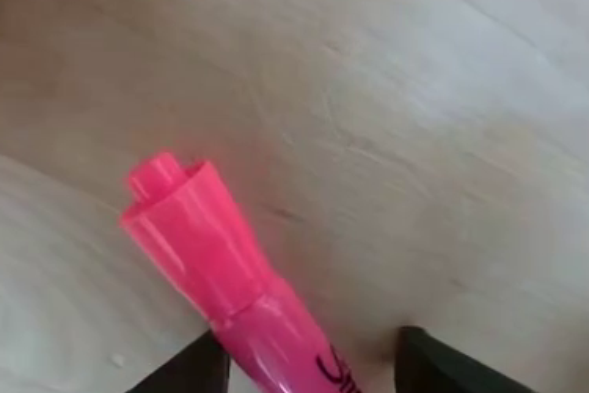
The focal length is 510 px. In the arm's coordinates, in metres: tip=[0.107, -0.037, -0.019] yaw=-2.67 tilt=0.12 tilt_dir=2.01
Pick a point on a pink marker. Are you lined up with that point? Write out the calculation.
Pink marker: pixel (255, 316)
Where the gripper would land: (305, 347)
Gap right in the image ≈ -0.012 m
Gap up in the image ≈ 0.015 m
Image right, in the arm's axes = (cos(yaw), sin(yaw)) = (cos(-2.67), sin(-2.67)) = (-0.891, -0.454)
Image up, in the arm's axes = (-sin(yaw), cos(yaw)) = (0.454, -0.891)
Move = gap right × image right + gap up × image up = -0.012 × (-0.891, -0.454) + 0.015 × (0.454, -0.891) = (0.018, -0.008) m
Target = tip + move = (0.107, -0.037) + (0.018, -0.008) = (0.125, -0.045) m
Distance to move = √(0.018² + (-0.008)²) = 0.01970 m
Lined up (within 0.02 m)? 0.01970 < 0.02, so yes
